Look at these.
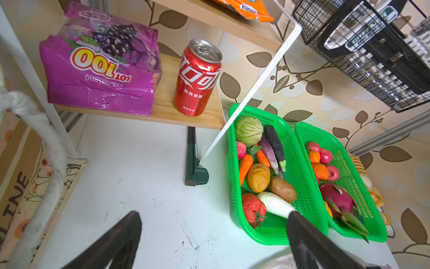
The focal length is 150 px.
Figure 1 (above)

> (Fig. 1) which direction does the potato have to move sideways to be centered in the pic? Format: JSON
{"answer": "left"}
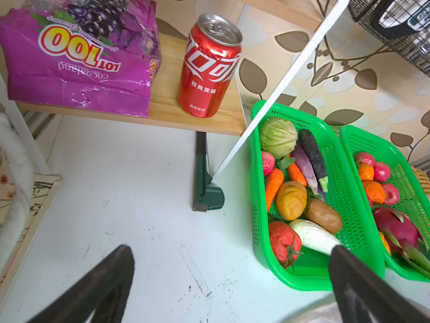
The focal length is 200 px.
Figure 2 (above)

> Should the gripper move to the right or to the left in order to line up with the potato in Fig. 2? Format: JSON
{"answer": "right"}
